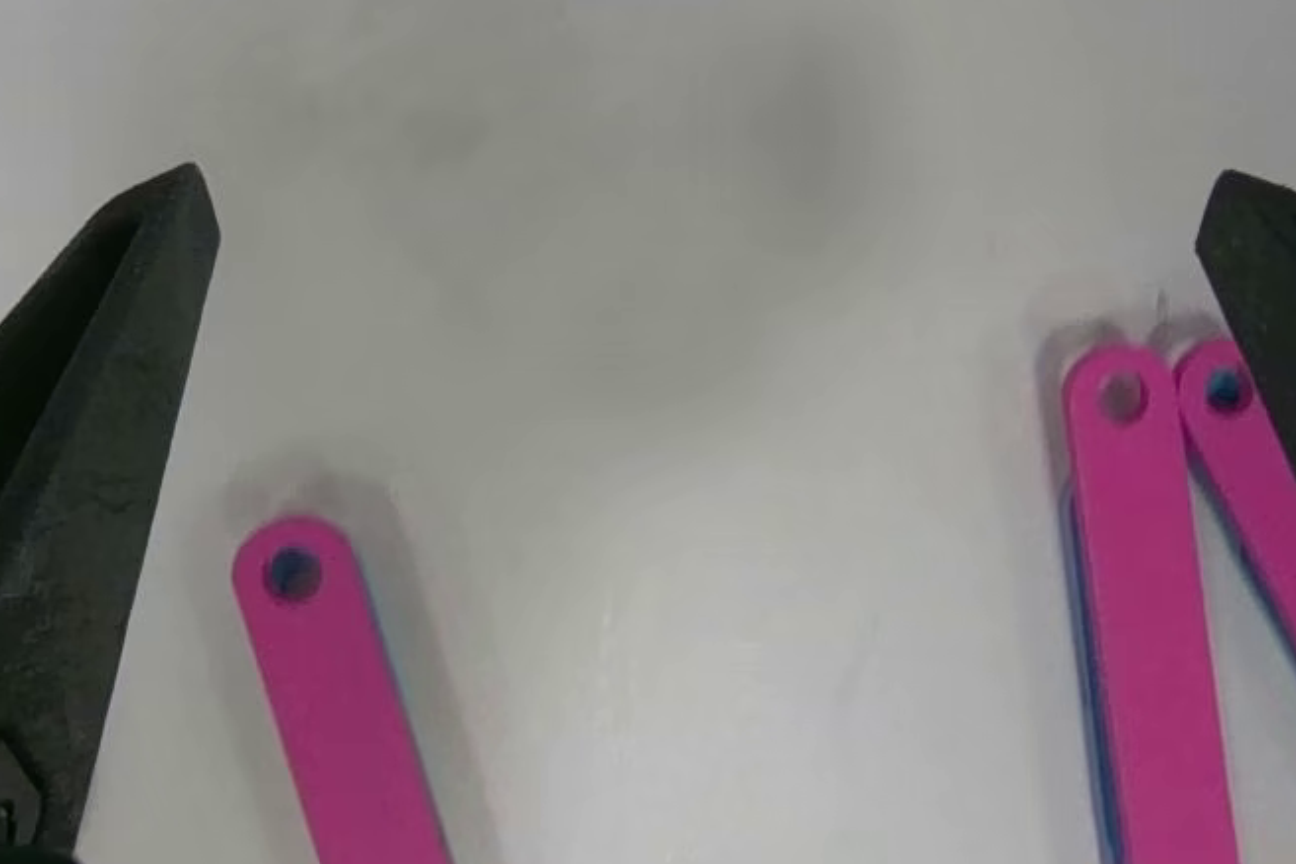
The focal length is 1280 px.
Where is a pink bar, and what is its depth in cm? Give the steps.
Location: (314, 636)
Edge pixels: (288, 763), (406, 726)
Apparent size = sqrt((406 - 288)^2 + (763 - 726)^2) = 124 px
True size: about 2.0 cm
Distance = focal length * true size / apparent size = 1280 * 2.0 / 124 = 20.6 cm
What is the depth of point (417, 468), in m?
0.22
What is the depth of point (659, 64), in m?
0.23
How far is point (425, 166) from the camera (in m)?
0.22
